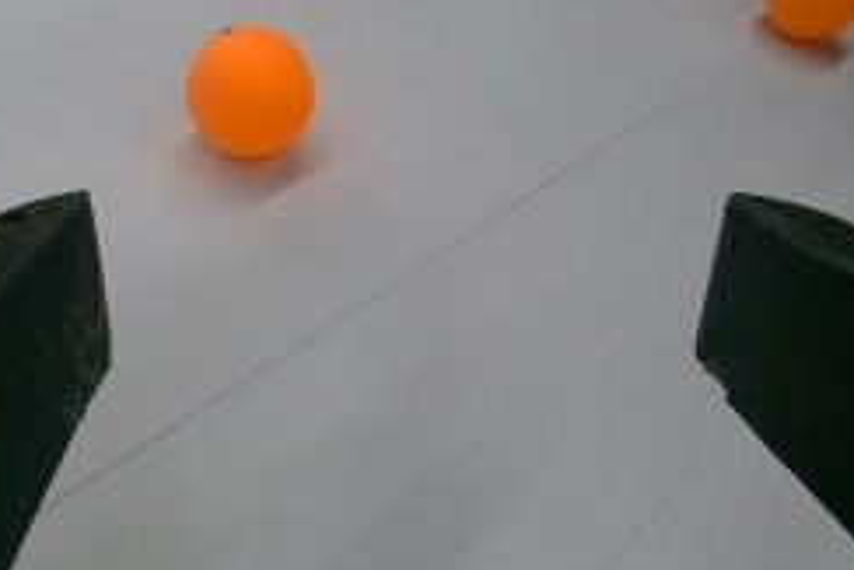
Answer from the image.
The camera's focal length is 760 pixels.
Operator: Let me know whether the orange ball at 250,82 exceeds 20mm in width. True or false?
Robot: true
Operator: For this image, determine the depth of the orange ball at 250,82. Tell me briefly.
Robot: The orange ball at 250,82 lies at roughly 222mm from the camera.
